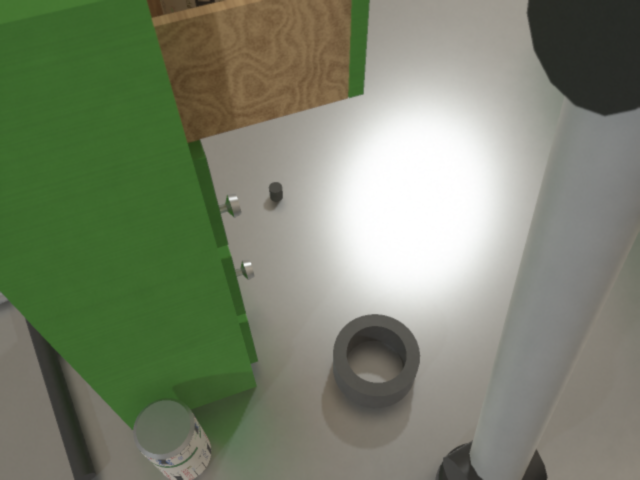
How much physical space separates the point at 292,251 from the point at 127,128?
55.8cm

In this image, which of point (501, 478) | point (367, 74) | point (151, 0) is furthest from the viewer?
point (367, 74)

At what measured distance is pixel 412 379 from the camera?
780 mm

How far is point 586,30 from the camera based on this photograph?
0.813ft

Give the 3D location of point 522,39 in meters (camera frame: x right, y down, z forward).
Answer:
(0.377, -0.373, 1.175)

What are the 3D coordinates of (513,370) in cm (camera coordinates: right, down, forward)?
(14.1, 9.5, 46.1)

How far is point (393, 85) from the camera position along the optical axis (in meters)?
1.115

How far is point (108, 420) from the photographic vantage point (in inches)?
31.70

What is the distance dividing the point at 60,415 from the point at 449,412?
19.20 inches

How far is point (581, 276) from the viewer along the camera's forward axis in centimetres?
35.6

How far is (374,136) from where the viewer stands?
3.454 ft

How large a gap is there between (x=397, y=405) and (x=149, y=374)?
0.318m

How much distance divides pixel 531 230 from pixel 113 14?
260mm

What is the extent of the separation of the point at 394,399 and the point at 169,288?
0.364 meters

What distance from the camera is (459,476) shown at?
0.651 meters

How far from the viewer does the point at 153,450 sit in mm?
665

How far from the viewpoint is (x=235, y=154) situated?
103.6cm

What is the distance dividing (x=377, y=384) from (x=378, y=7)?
0.776 m

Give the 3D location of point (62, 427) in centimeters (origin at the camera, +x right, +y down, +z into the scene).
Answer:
(-31.7, 23.1, 77.7)

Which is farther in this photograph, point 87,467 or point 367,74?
point 367,74

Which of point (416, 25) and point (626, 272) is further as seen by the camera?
point (416, 25)

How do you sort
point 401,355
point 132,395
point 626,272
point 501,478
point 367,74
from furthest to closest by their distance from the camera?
point 367,74 → point 626,272 → point 401,355 → point 132,395 → point 501,478
